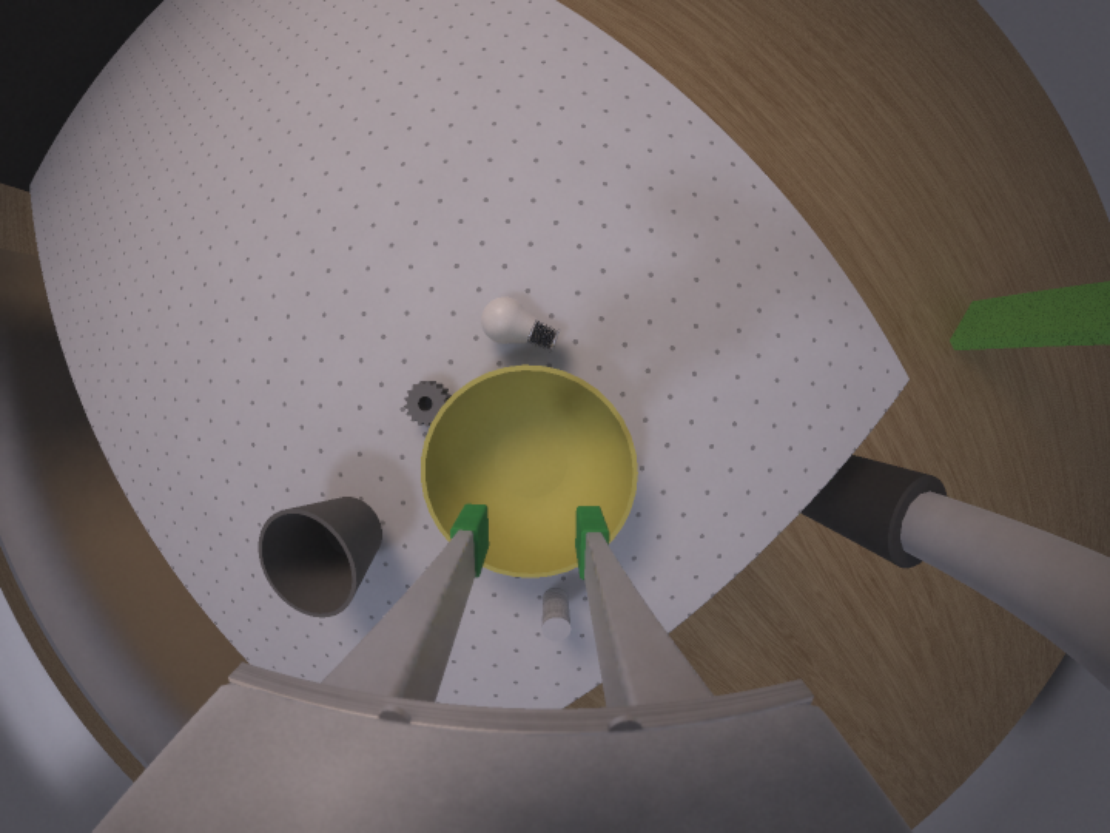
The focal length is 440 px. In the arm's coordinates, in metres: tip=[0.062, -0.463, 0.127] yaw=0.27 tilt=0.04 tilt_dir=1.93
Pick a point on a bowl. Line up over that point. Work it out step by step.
Bowl: at (529, 465)
Going straight down, the gripper lands at: (539, 465)
Error right in the image ≈ -0.006 m
Error up in the image ≈ 0.000 m
Image right, in the arm's axes = (cos(yaw), sin(yaw)) = (cos(0.27), sin(0.27)) = (0.964, 0.267)
Image up, in the arm's axes = (-sin(yaw), cos(yaw)) = (-0.267, 0.964)
Move = error right × image right + error up × image up = -0.006 × (0.964, 0.267) + 0.000 × (-0.267, 0.964) = (-0.006, -0.002) m
Target = tip + move = (0.062, -0.463) + (-0.006, -0.002) = (0.056, -0.465) m
Length of the move = √((-0.006)² + (-0.002)²) = 0.006 m
Lined up already (within 0.02 m)? 0.006 < 0.02, so yes
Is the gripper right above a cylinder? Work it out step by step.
Cylinder: at (555, 614)
Going straight down, the gripper lands at: (539, 465)
Error right in the image ≈ 0.012 m
Error up in the image ≈ -0.095 m
Image right, in the arm's axes = (cos(yaw), sin(yaw)) = (cos(0.27), sin(0.27)) = (0.964, 0.267)
Image up, in the arm's axes = (-sin(yaw), cos(yaw)) = (-0.267, 0.964)
Move = error right × image right + error up × image up = 0.012 × (0.964, 0.267) + (-0.095) × (-0.267, 0.964) = (0.037, -0.088) m
Target = tip + move = (0.062, -0.463) + (0.037, -0.088) = (0.099, -0.551) m
Length of the move = √(0.037² + (-0.088)²) = 0.095 m
Lined up (within 0.02 m)? 0.095 ≥ 0.02, so no
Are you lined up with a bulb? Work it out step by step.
Bulb: at (515, 324)
Going straight down, the gripper lands at: (539, 465)
Error right in the image ≈ -0.015 m
Error up in the image ≈ 0.092 m
Image right, in the arm's axes = (cos(yaw), sin(yaw)) = (cos(0.27), sin(0.27)) = (0.964, 0.267)
Image up, in the arm's axes = (-sin(yaw), cos(yaw)) = (-0.267, 0.964)
Move = error right × image right + error up × image up = -0.015 × (0.964, 0.267) + 0.092 × (-0.267, 0.964) = (-0.039, 0.085) m
Target = tip + move = (0.062, -0.463) + (-0.039, 0.085) = (0.023, -0.378) m
Length of the move = √((-0.039)² + 0.085²) = 0.094 m
Lined up (within 0.02 m)? 0.094 ≥ 0.02, so no
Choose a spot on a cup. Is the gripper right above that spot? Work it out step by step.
Cup: at (318, 556)
Going straight down, the gripper lands at: (539, 465)
Error right in the image ≈ -0.165 m
Error up in the image ≈ -0.072 m
Image right, in the arm's axes = (cos(yaw), sin(yaw)) = (cos(0.27), sin(0.27)) = (0.964, 0.267)
Image up, in the arm's axes = (-sin(yaw), cos(yaw)) = (-0.267, 0.964)
Move = error right × image right + error up × image up = -0.165 × (0.964, 0.267) + (-0.072) × (-0.267, 0.964) = (-0.140, -0.113) m
Target = tip + move = (0.062, -0.463) + (-0.140, -0.113) = (-0.078, -0.576) m
Length of the move = √((-0.140)² + (-0.113)²) = 0.180 m
Lined up (within 0.02 m)? 0.180 ≥ 0.02, so no
